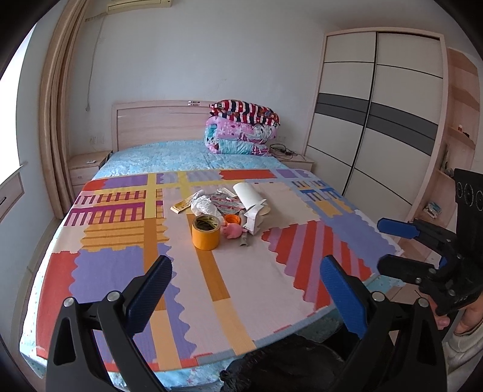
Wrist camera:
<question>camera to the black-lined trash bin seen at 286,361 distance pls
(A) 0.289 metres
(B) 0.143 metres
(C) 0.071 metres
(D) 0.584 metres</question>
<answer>A</answer>
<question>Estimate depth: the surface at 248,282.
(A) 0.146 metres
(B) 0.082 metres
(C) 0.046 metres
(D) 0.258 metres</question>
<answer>D</answer>
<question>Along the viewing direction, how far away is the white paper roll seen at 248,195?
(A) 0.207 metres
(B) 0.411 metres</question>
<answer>B</answer>
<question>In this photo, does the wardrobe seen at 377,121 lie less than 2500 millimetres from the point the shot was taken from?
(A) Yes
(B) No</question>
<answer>A</answer>
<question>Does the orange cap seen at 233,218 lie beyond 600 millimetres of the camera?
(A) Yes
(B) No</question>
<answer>B</answer>
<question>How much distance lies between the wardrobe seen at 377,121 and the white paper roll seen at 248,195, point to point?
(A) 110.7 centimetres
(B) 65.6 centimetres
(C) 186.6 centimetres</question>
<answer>C</answer>
